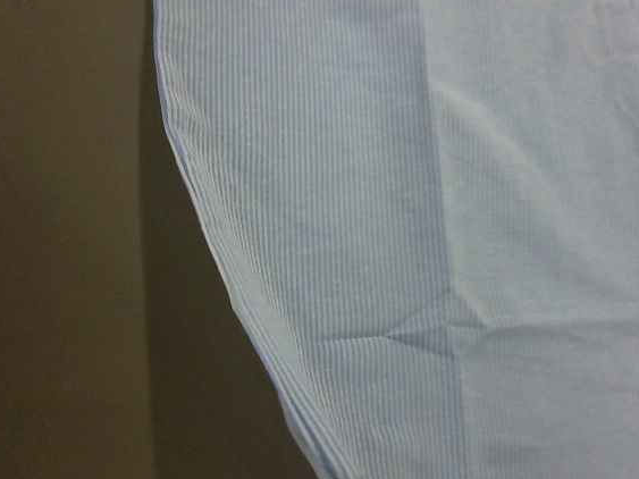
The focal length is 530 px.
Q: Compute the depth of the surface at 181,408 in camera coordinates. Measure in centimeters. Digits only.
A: 20.7
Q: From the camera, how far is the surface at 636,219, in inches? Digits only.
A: 10.7
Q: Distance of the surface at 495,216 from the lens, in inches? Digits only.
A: 10.0
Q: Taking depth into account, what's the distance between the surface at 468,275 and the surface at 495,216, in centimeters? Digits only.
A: 3.3
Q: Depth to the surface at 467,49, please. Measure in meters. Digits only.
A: 0.272
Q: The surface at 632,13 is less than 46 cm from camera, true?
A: yes
